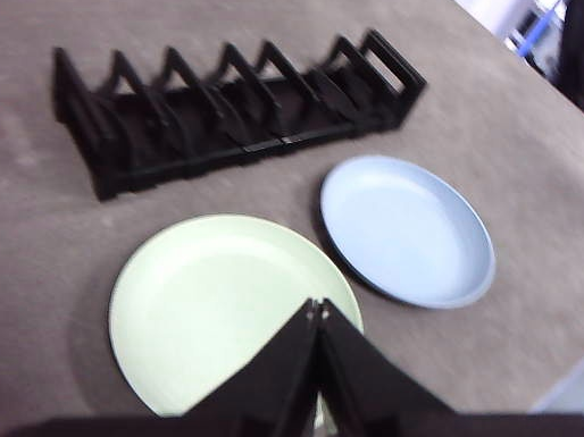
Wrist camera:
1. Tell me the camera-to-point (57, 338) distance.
0.382 m.
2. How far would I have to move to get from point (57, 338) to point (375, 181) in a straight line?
0.361 m.
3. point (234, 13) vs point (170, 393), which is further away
Point (234, 13).
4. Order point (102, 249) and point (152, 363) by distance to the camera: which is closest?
Point (152, 363).
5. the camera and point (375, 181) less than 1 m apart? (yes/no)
Yes.
